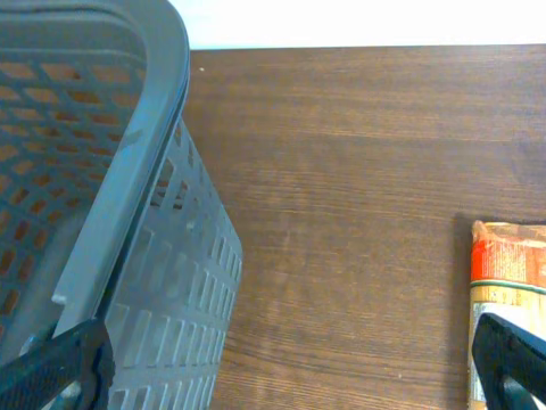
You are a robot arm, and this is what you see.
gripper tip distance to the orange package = 32 cm
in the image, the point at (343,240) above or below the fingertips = above
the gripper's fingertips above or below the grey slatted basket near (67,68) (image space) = below
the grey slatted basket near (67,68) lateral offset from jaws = 14 cm to the left
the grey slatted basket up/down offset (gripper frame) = 5 cm up
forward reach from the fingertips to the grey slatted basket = 17 cm
